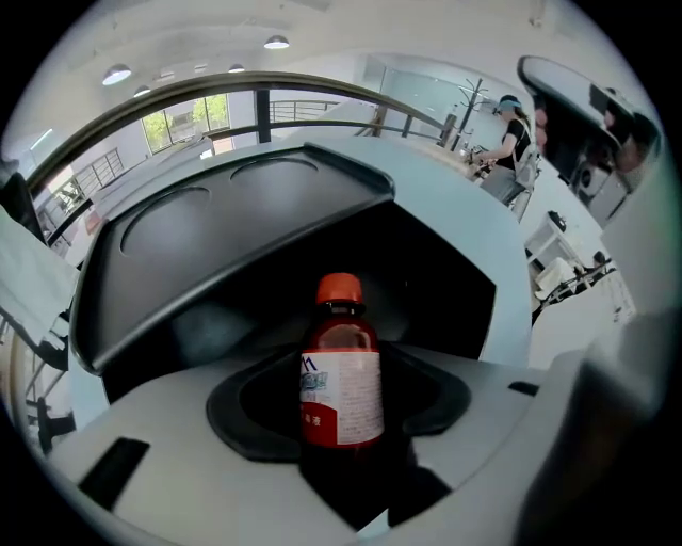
How far away from the viewer does the point at [265, 129] sit?
0.540 m.
How far away from the viewer does the point at [271, 125] sit?
0.549 m.
How far away from the viewer does the point at [353, 124] sit?
0.832 m.
How far away from the viewer does the point at [427, 150] sit?
0.874 m.
Not the pixel distance, the real one: how far is the point at [353, 124] from the point at [265, 129]?
0.602 m.
